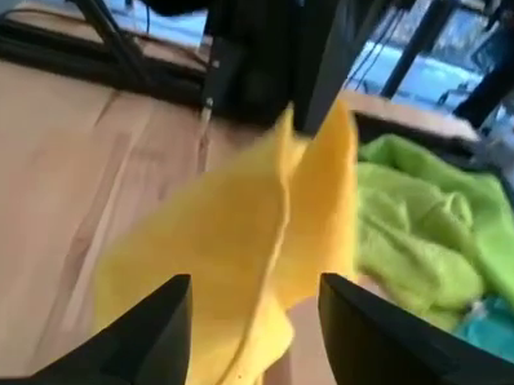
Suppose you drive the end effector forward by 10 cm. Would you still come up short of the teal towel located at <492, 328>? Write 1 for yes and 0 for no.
1
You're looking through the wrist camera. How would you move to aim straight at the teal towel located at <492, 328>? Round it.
Right by 24 cm and down by 17 cm.
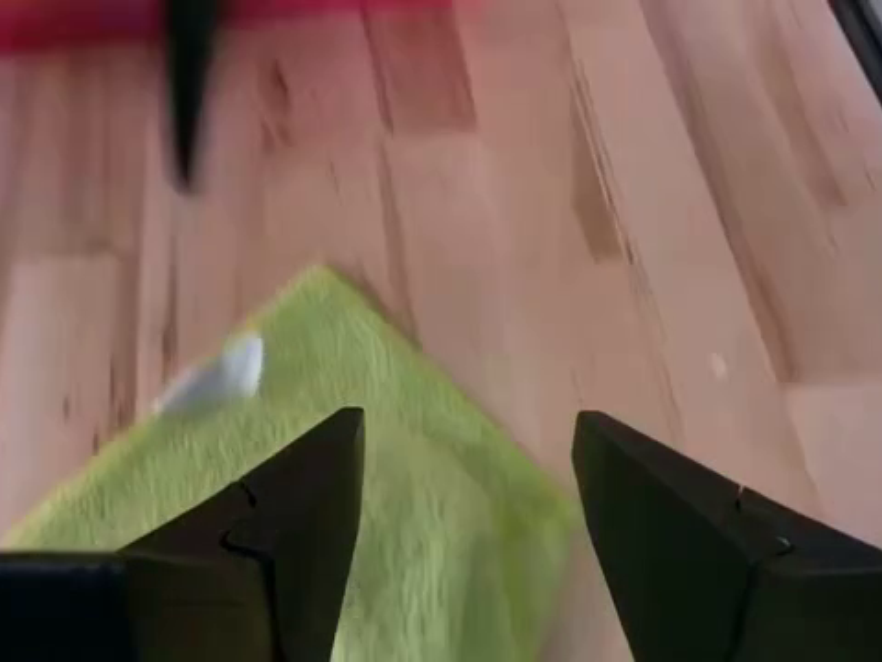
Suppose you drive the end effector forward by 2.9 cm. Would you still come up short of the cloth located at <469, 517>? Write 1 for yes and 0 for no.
1
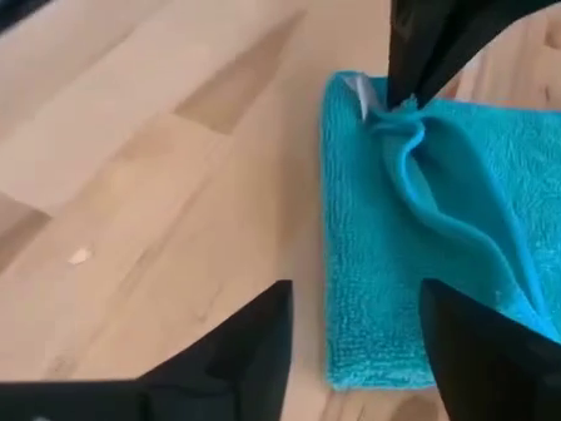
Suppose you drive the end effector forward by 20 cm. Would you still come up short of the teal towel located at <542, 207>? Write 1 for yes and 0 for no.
0
